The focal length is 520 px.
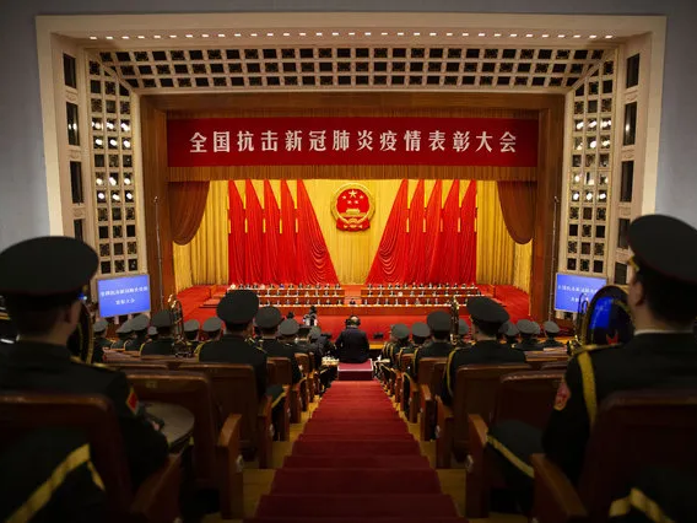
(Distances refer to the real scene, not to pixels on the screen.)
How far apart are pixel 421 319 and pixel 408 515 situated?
10769mm

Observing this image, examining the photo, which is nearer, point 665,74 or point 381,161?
point 665,74

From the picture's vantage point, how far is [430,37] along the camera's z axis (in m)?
8.78

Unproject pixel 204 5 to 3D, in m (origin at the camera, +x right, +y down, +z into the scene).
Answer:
(-2.31, -4.10, 8.37)

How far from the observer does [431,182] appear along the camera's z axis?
53.0 ft

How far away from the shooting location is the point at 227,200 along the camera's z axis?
1672 centimetres

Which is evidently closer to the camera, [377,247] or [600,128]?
[600,128]

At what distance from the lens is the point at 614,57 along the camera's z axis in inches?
362

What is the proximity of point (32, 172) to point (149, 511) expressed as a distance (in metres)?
9.00

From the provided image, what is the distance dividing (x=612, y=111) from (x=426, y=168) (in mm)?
3577

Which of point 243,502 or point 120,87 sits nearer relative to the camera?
point 243,502

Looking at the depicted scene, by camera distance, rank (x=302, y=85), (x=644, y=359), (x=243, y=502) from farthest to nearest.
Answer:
(x=302, y=85) > (x=243, y=502) > (x=644, y=359)

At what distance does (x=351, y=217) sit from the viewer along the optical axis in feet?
55.1

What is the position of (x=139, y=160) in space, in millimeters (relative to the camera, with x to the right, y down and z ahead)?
(-4178, -2024, 10473)

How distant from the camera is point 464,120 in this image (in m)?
10.6

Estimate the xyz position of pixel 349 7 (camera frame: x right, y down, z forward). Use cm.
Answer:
(1, -405, 830)

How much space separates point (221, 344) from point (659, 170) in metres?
8.42

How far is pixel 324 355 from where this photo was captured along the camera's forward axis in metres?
9.52

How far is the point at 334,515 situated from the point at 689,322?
158 centimetres

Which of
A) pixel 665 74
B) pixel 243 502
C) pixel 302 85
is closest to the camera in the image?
pixel 243 502

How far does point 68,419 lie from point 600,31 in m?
9.58

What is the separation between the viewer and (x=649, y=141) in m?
8.65

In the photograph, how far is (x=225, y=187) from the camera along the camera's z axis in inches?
652
